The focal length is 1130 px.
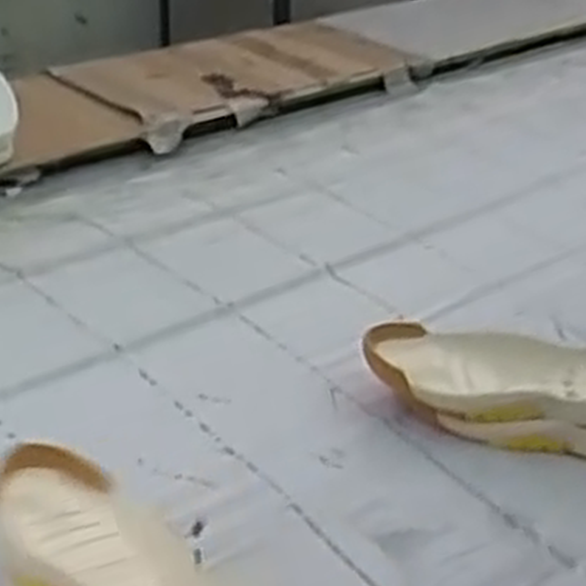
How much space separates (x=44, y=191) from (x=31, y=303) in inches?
9.91

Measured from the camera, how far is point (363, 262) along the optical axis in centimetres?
116.9

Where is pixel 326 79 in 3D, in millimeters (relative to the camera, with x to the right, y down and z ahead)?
(48, -301, 1606)

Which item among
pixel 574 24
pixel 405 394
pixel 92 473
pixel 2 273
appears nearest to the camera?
pixel 92 473

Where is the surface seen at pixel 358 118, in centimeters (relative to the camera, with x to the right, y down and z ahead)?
(9.3, -24.6, 159.7)

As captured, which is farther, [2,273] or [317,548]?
[2,273]

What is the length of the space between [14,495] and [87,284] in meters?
0.437

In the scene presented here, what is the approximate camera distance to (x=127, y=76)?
1566 mm

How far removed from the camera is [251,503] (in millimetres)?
807

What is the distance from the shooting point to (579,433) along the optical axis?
2.925ft

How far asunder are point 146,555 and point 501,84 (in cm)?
124.1

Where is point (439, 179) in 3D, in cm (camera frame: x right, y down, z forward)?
(18.6, -14.4, 143.1)

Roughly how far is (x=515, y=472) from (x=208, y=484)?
23.2 centimetres

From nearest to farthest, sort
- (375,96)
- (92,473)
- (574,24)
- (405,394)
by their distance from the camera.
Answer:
1. (92,473)
2. (405,394)
3. (375,96)
4. (574,24)

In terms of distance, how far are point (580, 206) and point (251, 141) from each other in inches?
17.23

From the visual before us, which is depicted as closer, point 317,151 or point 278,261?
point 278,261

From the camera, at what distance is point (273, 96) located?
60.06 inches

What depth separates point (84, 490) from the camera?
27.37 inches

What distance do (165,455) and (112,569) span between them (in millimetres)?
223

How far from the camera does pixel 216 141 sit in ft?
4.735

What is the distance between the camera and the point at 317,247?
117.8 cm

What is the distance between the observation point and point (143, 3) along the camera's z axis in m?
2.846

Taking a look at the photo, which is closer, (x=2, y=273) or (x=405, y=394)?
(x=405, y=394)
